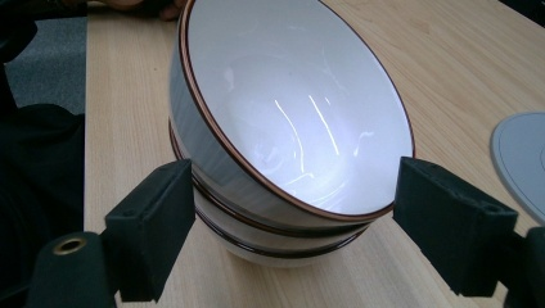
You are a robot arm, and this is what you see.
[request] Depth to pixel (x=82, y=116), please. Answer in mm. Just the number.
[reply] 299
[request] Distance of pixel (x=234, y=236) from camera < 90 mm?
[reply] no
[request] From where the camera stands, is pixel (x=129, y=280) or pixel (x=451, y=152) closer?
[reply] pixel (x=129, y=280)
